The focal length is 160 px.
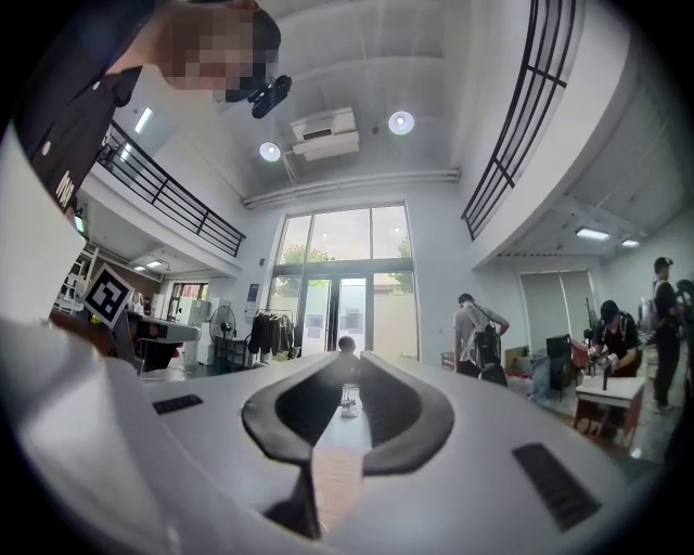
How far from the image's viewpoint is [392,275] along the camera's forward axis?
3.445 meters

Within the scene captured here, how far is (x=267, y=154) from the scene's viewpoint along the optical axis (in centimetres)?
313.3

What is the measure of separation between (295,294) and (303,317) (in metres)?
0.596

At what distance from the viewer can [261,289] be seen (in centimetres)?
365.6

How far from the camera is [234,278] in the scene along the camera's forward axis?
3986 millimetres

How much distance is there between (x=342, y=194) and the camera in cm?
415.2

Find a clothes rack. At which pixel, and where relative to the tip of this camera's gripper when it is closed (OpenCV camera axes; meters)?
(267, 332), offset (-1.746, 1.177, 2.945)

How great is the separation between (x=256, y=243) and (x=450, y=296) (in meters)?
4.965

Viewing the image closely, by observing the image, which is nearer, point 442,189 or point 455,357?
point 455,357

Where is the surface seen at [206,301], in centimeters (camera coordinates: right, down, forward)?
(-390.4, 77.7, 349.4)

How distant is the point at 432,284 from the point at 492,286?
4.217 ft

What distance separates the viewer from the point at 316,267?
12.626 ft

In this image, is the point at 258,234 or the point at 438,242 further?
the point at 258,234

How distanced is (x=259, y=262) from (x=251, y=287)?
0.686 meters

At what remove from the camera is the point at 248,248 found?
4218mm

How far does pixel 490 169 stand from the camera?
1961 mm

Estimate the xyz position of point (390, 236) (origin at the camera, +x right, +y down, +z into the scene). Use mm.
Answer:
(926, -860, 3759)

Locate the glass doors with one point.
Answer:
[348,308]

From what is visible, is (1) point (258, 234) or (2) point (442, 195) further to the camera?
(1) point (258, 234)
